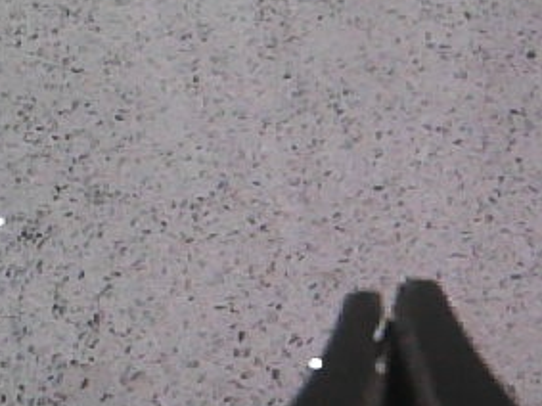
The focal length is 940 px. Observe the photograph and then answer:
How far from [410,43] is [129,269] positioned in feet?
0.38

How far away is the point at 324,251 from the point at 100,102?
9.1 cm

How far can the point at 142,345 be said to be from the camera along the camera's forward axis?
0.891ft

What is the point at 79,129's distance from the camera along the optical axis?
30.8cm

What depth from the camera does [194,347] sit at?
10.61 inches

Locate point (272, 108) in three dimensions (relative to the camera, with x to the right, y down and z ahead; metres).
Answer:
(0.000, -0.030, 0.305)

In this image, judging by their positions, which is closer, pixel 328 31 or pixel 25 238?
pixel 25 238

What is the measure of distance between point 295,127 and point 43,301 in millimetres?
89

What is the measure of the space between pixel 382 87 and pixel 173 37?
0.07 m

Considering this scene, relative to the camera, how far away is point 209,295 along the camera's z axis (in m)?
0.28

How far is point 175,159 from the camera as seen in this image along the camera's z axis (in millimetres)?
299

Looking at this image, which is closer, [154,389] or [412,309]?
[412,309]

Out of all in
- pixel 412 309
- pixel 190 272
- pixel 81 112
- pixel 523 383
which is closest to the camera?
pixel 412 309

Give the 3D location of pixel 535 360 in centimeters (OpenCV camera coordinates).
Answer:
(7.2, 4.3, 25.7)

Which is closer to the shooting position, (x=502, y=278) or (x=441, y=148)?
(x=502, y=278)

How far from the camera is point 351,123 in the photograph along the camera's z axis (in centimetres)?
29.9

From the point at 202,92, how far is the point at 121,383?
0.314 feet

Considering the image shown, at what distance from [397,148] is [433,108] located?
0.064 feet

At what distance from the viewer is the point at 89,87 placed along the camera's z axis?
316 millimetres

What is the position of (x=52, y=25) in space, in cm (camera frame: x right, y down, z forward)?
(-7.4, -6.1, 33.0)

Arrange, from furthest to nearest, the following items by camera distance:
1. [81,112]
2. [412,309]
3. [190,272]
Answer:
[81,112]
[190,272]
[412,309]

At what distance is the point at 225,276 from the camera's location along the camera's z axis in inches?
10.97

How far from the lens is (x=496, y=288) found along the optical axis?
268mm
